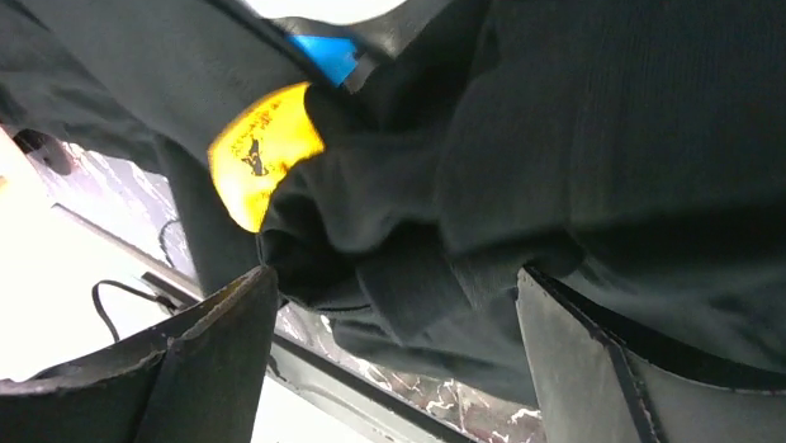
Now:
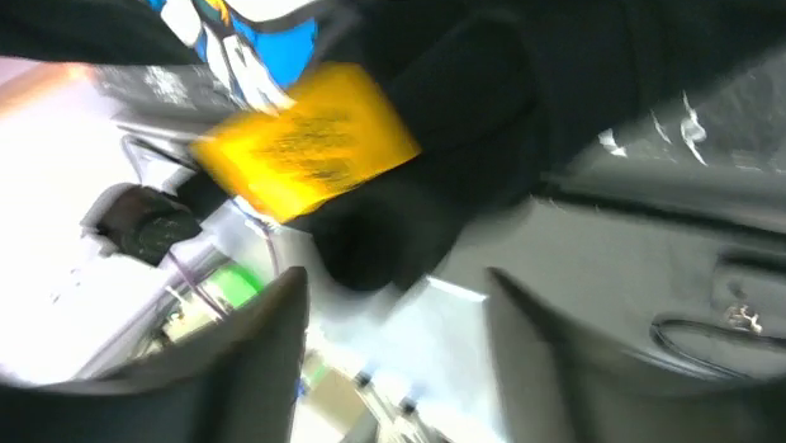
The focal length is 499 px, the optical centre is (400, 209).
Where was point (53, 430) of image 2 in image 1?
on the gripper
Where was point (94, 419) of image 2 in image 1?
on the gripper
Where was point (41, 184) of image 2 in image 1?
out of view
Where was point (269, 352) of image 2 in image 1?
on the gripper
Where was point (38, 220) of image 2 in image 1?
out of view
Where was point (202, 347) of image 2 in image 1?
on the gripper
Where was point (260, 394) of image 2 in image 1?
on the gripper
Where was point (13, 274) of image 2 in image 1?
out of view
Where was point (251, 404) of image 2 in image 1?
on the gripper
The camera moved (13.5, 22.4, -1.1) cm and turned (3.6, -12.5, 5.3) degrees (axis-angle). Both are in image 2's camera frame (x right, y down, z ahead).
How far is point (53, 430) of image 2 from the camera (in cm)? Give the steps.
In image 1: it moves with the camera, so can't triangulate
Depth ≈ 4.7 cm
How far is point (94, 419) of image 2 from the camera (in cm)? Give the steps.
In image 1: it moves with the camera, so can't triangulate
Depth ≈ 4.8 cm
